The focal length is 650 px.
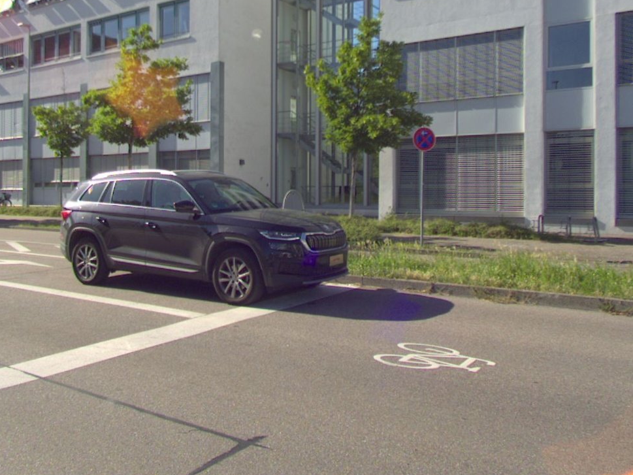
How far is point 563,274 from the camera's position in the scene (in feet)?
29.1

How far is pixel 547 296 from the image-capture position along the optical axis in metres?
8.35

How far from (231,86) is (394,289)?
2276cm

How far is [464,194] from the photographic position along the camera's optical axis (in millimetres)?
24288

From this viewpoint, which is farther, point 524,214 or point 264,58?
point 264,58

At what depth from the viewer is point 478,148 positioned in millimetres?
24202

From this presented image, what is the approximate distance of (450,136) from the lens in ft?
79.5

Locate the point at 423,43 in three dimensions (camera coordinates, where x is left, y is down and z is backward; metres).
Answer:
(-3.90, -6.98, -24.50)

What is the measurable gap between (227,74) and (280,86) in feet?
14.9

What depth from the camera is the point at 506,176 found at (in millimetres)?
23664

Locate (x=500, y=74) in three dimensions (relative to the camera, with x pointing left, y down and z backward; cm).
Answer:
(-624, -548, -2325)

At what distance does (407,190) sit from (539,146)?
4.87 m

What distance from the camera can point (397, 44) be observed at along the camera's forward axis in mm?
21039

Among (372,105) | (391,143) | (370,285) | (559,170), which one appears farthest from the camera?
(559,170)

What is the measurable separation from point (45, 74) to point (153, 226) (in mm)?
31700

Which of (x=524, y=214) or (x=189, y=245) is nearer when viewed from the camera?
(x=189, y=245)

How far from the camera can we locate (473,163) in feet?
79.2

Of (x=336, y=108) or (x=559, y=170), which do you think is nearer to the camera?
(x=336, y=108)

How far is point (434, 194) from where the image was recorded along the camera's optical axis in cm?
2484

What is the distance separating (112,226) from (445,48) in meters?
18.0

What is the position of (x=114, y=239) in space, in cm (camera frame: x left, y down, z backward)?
(285, 4, -896)

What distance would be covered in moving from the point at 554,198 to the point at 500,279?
49.5 feet

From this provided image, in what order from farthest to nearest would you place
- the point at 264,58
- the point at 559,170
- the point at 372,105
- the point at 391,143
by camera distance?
the point at 264,58 > the point at 559,170 > the point at 391,143 > the point at 372,105
